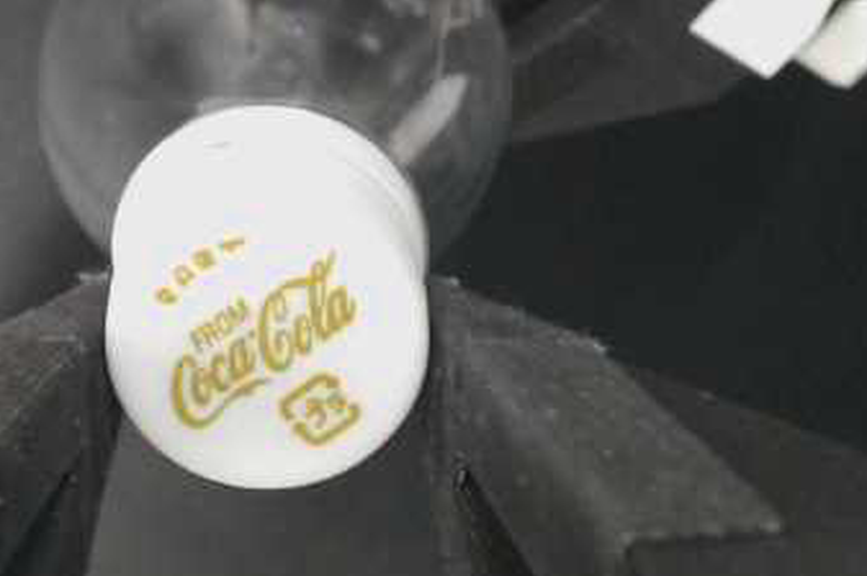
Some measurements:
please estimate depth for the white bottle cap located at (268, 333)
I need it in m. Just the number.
0.140
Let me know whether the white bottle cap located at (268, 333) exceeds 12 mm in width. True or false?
True.
